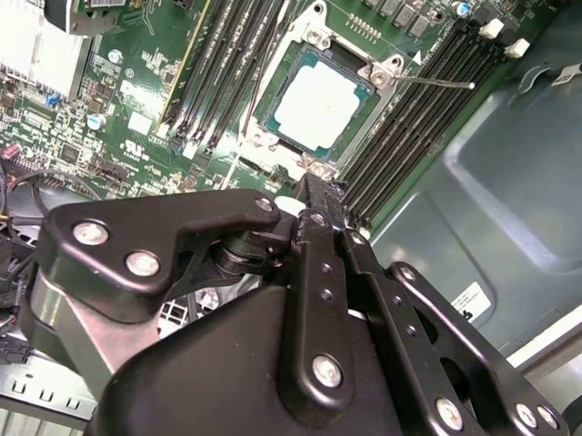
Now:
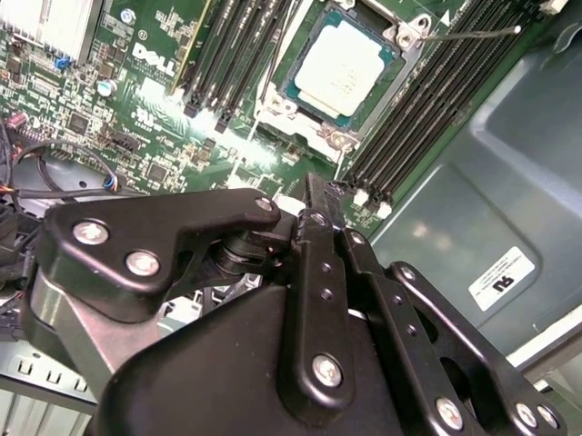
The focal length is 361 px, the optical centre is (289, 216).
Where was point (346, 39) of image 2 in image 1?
[323, 78]
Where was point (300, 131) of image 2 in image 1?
[281, 161]
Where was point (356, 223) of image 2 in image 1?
hidden
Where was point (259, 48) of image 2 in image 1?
[240, 85]
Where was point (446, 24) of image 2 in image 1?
[418, 63]
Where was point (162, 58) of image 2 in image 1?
[148, 94]
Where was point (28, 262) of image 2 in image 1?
[20, 292]
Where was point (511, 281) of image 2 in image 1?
[470, 315]
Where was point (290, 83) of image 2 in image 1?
[270, 117]
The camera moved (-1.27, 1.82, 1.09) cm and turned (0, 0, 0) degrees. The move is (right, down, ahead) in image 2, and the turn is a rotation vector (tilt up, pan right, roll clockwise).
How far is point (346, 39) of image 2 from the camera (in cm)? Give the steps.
Match in image 1: (323, 78)
Lens distortion: small
Without the rotation = (323, 78) rotated by (0, 0, 0) degrees = (323, 78)
Shift in y = 78 - 39 = 39 px
Pixels from centre = 78 - 216 = -138 px
Depth = (focal length × move down - pixels from centre × move ahead) / shift = (361 × 1.82 - (-138) × 1.09) / 39 = (657.02 - (-150.42)) / 39 = 807.44 / 39 = 20.7 cm
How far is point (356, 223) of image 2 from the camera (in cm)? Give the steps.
Match in image 1: hidden, so can't triangulate
Depth by eye ≈ 27.7 cm
